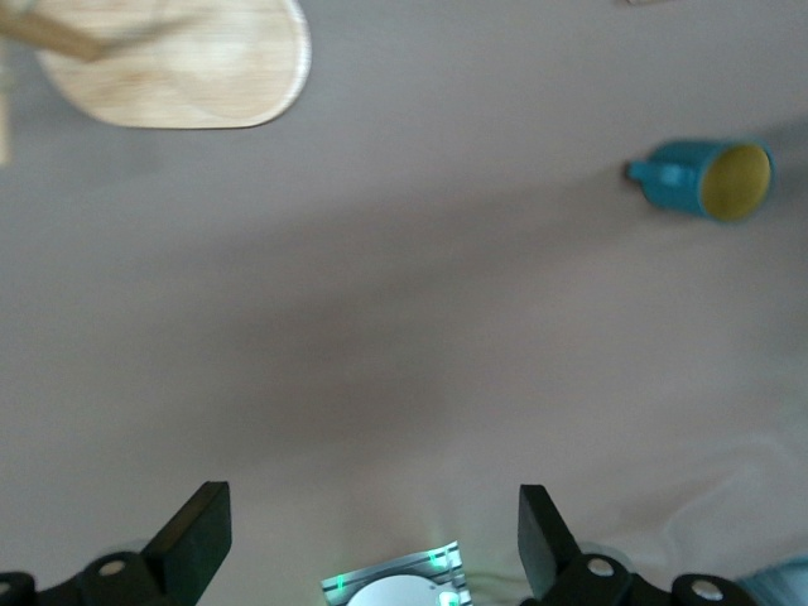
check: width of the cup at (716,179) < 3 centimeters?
nope
